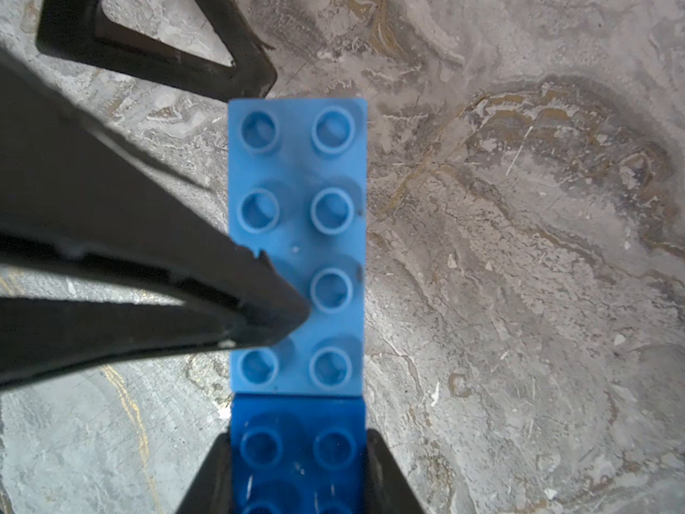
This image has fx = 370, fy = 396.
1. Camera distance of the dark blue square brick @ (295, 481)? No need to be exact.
8 centimeters
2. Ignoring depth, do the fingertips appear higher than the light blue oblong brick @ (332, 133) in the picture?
no
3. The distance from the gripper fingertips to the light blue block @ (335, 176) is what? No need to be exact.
7 centimeters
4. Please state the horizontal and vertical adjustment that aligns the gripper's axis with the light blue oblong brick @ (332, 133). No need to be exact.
right: 1 centimeter / up: 7 centimeters
